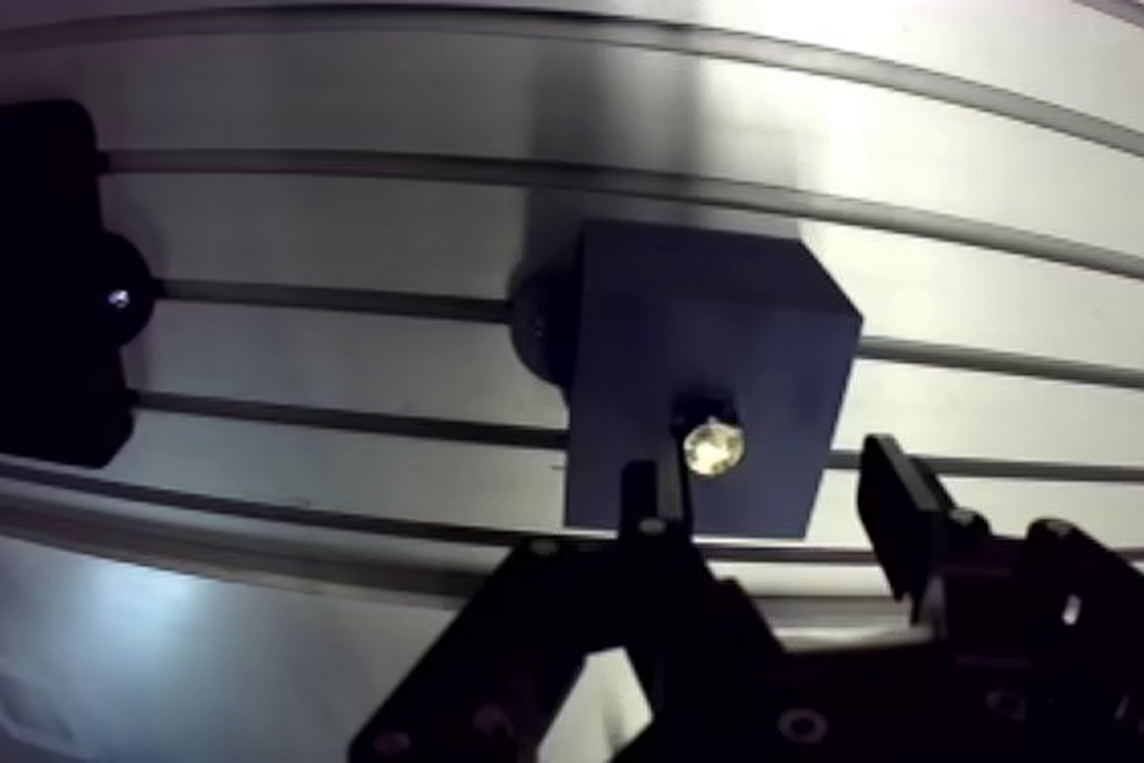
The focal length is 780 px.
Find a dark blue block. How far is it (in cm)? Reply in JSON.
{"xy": [721, 321], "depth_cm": 19.7}
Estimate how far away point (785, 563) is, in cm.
33.1
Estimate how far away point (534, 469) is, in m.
0.299
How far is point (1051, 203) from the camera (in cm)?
25.6
